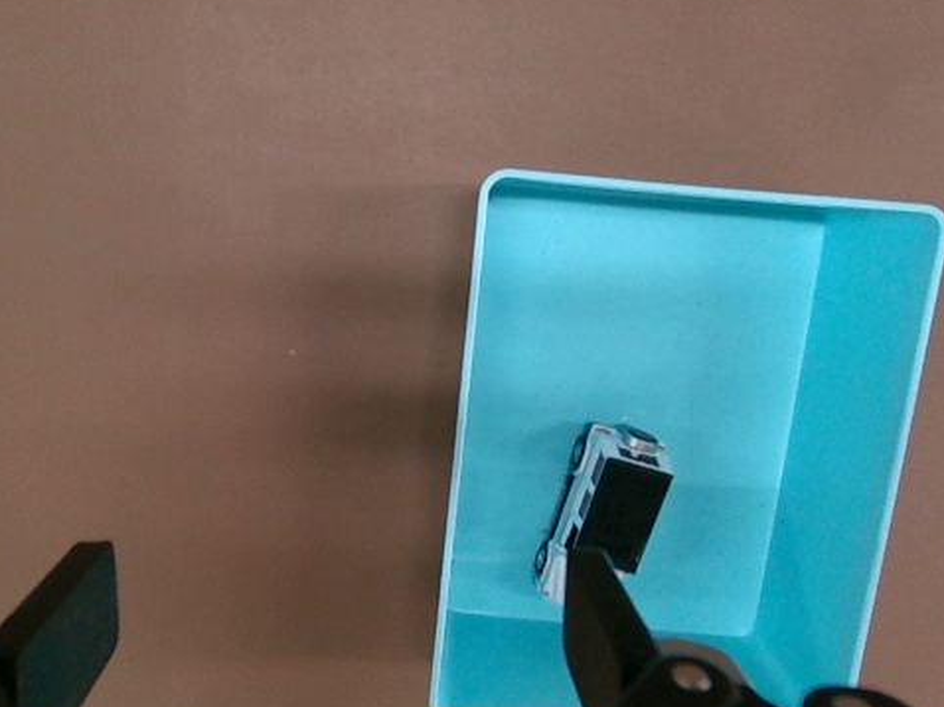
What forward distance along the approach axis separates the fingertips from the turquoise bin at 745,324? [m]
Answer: 0.330 m from the fingertips.
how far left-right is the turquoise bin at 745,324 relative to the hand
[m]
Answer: My estimate is 0.240 m to the right.
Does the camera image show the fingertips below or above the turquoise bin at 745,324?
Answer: The fingertips appear below the turquoise bin at 745,324 in the camera image.
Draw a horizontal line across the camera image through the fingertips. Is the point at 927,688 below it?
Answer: Yes.
